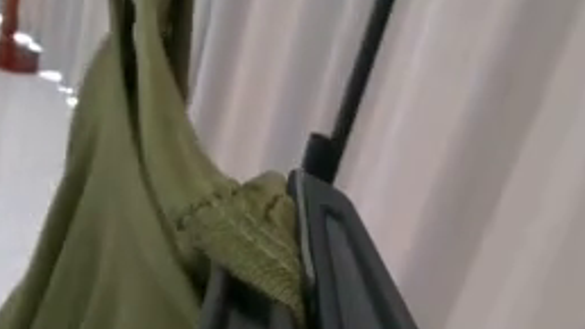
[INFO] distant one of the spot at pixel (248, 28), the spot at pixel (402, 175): spot at pixel (248, 28)
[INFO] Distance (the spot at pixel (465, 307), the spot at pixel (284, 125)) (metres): 0.68
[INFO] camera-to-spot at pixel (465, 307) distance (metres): 1.55
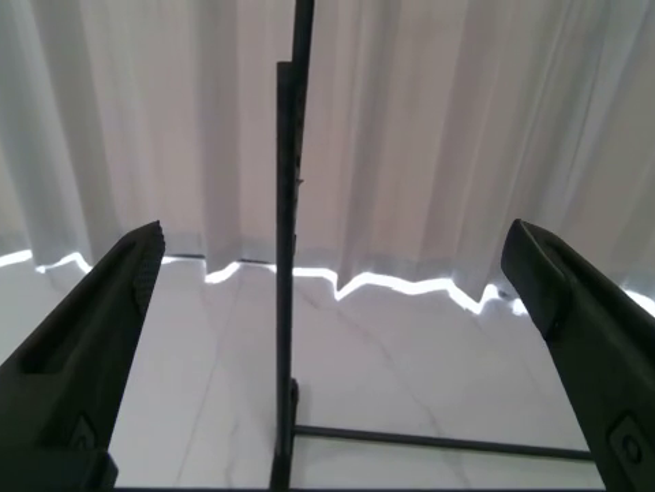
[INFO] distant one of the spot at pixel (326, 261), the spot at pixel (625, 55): spot at pixel (326, 261)
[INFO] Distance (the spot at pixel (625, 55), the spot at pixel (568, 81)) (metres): 0.12
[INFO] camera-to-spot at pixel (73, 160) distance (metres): 1.18
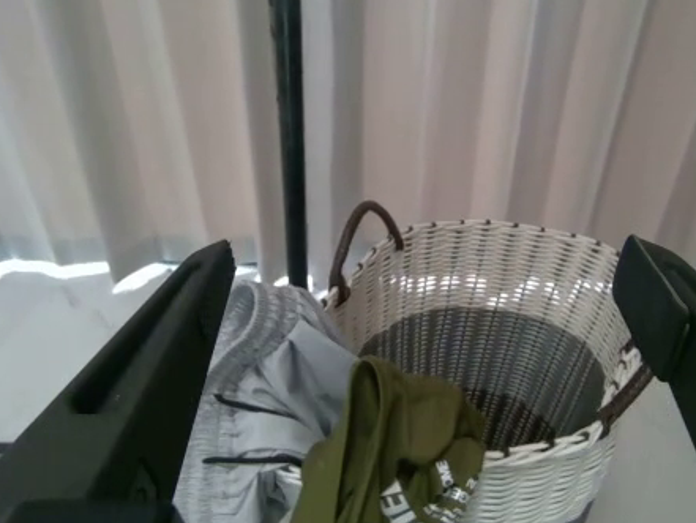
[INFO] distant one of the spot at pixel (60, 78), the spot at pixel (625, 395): spot at pixel (60, 78)
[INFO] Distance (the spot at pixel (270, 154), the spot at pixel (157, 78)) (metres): 0.29
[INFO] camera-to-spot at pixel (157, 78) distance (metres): 1.16
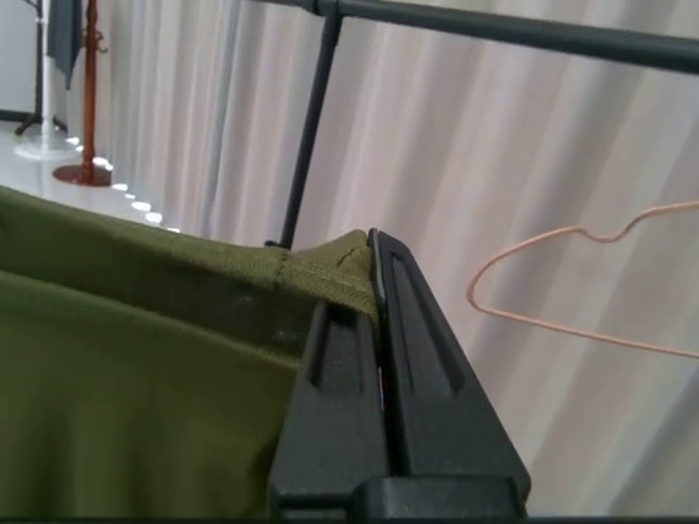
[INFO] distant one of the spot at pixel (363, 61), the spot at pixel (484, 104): spot at pixel (363, 61)
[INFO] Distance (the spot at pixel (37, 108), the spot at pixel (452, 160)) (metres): 3.56
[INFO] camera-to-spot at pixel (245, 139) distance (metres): 1.92
